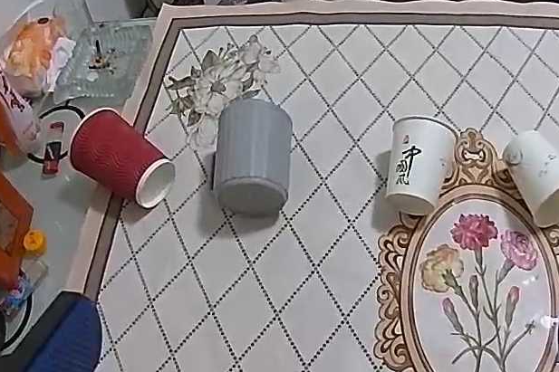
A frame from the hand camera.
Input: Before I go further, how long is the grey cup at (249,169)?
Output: 12.5cm
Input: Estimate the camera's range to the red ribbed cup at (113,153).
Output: 58.1cm
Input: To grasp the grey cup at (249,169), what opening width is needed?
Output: 7.7cm
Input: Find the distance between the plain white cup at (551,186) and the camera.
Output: 51.9cm
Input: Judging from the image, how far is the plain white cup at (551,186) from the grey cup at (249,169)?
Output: 30.1cm
